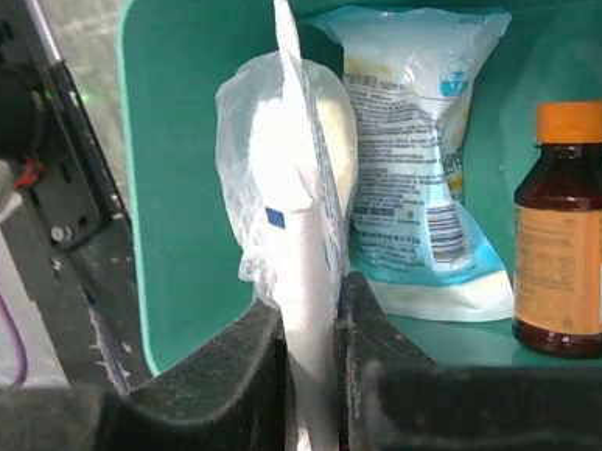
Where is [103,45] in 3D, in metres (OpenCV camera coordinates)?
(-0.128, -0.117, 0.404)

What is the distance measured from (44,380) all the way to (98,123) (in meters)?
0.21

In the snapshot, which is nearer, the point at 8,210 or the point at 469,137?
the point at 469,137

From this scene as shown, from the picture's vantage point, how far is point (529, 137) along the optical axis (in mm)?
266

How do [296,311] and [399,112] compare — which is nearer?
[296,311]

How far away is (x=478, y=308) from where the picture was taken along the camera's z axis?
0.898 ft

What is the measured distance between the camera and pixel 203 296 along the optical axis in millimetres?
260

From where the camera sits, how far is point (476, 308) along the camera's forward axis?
274 millimetres

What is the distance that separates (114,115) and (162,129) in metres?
0.19

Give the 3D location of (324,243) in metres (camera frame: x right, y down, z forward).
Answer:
(0.005, 0.003, 0.120)

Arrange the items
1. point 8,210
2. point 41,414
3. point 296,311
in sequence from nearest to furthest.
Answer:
point 41,414
point 296,311
point 8,210

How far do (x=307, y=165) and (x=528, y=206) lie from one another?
5.58 inches

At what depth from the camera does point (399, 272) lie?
0.917 feet

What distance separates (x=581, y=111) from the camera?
22.1cm

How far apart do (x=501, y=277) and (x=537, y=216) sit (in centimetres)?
4.6

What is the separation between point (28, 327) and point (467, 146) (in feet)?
1.21

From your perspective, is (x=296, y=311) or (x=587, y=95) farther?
(x=587, y=95)

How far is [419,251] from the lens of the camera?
26.8cm

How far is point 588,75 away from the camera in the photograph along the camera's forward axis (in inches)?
9.80

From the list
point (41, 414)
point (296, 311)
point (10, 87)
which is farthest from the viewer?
point (10, 87)

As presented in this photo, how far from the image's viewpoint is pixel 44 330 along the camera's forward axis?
18.66 inches

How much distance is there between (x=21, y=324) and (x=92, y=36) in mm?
229

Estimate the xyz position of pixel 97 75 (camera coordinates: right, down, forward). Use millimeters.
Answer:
(-134, -99, 411)
